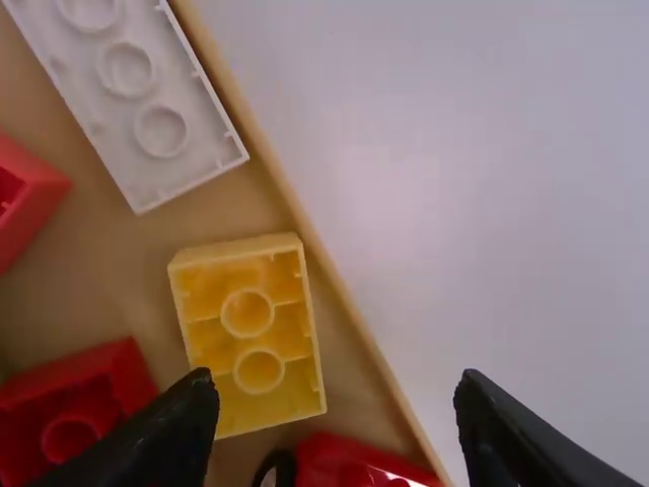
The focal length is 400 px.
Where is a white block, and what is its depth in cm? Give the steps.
Pixel: (131, 102)
Edges: (72, 113), (187, 41)
Size in pixels = √((187 - 72)² + (113 - 41)²) = 136 px
True size ≈ 3.3 cm
Depth = focal length × true size / size in pixels = 400 × 3.3 / 136 = 9.7 cm
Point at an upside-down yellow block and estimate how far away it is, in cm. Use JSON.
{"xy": [250, 330], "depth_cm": 10.3}
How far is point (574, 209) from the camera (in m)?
0.143
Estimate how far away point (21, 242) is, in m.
0.099
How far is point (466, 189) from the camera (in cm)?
13.3
